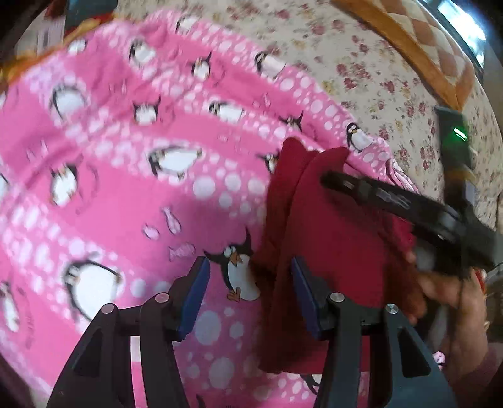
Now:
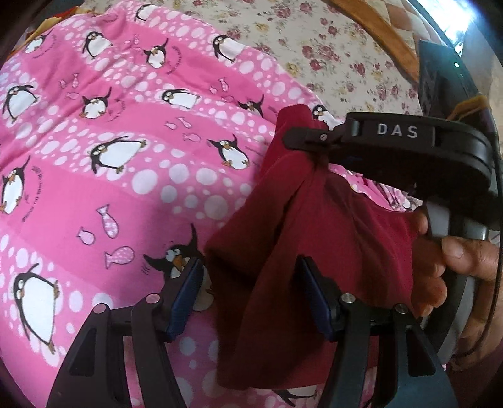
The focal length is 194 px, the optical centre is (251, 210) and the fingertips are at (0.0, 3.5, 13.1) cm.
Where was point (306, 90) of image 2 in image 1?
[342, 109]
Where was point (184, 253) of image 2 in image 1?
[239, 250]
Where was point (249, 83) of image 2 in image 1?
[289, 100]
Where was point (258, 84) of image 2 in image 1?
[298, 101]
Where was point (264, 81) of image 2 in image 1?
[304, 98]
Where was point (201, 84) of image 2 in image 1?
[244, 98]
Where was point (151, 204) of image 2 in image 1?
[211, 208]
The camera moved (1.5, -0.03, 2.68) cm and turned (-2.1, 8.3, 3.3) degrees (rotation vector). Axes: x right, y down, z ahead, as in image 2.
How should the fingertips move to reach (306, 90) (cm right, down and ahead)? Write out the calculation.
Match in image 1: (342, 109)
Lens distortion: too large to triangulate
Depth by eye ≈ 24.0 cm
Right of the camera ≈ 8.2 cm
Down from the camera ≈ -17.8 cm
From the fingertips = (right, down, depth) − fingertips = (8.2, -17.8, 24.0) − (0.0, 3.5, 13.1) = (8.2, -21.3, 10.9) cm
Between the fingers? no
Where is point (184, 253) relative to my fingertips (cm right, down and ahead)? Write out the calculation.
Match in image 1: (239, 250)
Lens distortion: too large to triangulate
Depth by eye ≈ 12.1 cm
Right of the camera ≈ -4.5 cm
Down from the camera ≈ 2.8 cm
From the fingertips = (right, down, depth) − fingertips = (-4.5, 2.8, 12.1) − (0.0, 3.5, 13.1) = (-4.5, -0.7, -1.0) cm
Between the fingers? maybe
